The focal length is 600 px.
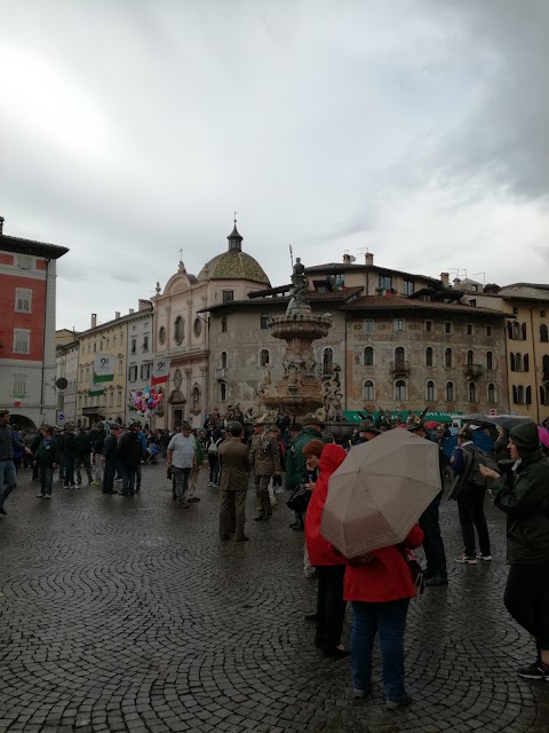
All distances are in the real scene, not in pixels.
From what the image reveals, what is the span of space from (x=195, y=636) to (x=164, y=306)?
60.0 metres

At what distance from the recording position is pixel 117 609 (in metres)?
6.00

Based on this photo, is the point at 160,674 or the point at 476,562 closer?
the point at 160,674

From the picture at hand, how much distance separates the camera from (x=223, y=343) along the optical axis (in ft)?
176

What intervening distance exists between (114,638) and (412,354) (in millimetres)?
45630

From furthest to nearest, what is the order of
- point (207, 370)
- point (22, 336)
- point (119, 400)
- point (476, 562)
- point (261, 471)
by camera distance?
point (119, 400)
point (207, 370)
point (22, 336)
point (261, 471)
point (476, 562)

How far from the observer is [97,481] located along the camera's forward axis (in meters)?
18.5

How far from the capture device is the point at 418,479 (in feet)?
12.2

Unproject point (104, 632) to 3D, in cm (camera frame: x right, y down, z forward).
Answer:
(-152, 237, 536)

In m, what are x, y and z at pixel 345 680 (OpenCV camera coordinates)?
(0.52, 2.27, 4.35)

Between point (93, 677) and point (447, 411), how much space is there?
46.9 meters

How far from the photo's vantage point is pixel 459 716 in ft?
12.6

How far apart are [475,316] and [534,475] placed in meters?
49.5

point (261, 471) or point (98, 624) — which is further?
point (261, 471)

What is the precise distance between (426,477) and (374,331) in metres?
46.2

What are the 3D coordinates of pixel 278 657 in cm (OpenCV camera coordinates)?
(3, 232, 479)

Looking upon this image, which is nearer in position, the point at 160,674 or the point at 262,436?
the point at 160,674

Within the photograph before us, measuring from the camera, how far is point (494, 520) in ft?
39.1

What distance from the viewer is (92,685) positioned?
4289 mm

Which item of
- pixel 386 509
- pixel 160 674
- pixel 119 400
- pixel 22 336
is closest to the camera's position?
pixel 386 509

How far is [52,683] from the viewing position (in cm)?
432

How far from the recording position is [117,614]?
5859mm

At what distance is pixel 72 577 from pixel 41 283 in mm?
43321
